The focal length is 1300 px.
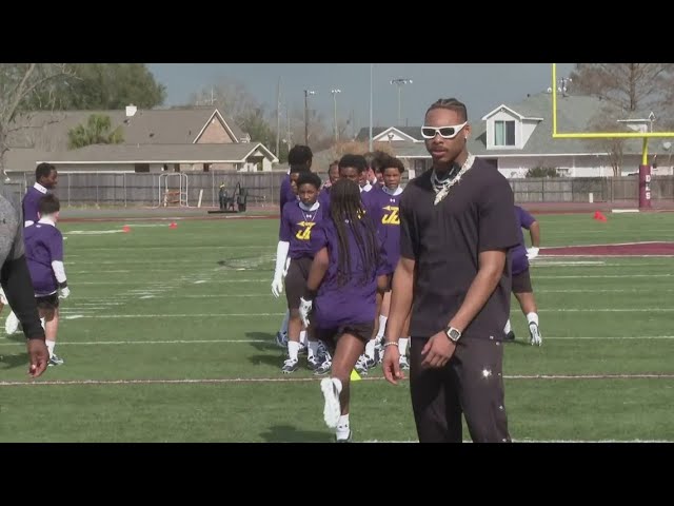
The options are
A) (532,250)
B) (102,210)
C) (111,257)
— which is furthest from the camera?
(102,210)

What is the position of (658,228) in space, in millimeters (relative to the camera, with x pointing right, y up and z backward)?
(8910, 685, -35969)

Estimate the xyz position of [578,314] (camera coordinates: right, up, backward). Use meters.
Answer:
(3.01, -0.77, -16.19)

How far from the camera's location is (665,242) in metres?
28.4

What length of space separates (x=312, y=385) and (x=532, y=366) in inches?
85.7

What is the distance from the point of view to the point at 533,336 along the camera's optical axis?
13.5 m

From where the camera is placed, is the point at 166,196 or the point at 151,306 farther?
the point at 166,196

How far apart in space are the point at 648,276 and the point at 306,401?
11769 millimetres

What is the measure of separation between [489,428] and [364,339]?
3.15 meters

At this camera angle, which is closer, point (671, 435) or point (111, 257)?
point (671, 435)

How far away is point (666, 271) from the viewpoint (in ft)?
71.9

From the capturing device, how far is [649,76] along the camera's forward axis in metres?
39.0

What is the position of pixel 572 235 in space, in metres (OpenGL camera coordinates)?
(6.03, 0.44, -33.25)

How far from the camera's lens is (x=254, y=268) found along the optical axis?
2425 cm

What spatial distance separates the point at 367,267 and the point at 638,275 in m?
12.5

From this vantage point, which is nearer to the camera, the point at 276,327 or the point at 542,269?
the point at 276,327

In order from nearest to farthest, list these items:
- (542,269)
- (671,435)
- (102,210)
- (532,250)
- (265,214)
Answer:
(671,435)
(532,250)
(542,269)
(265,214)
(102,210)

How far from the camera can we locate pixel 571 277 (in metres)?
21.1

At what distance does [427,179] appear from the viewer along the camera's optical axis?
6598 millimetres

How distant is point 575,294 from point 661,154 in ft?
199

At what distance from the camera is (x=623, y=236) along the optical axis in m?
32.0

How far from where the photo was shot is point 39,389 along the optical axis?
11367 millimetres

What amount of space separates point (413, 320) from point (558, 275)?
15.3 m
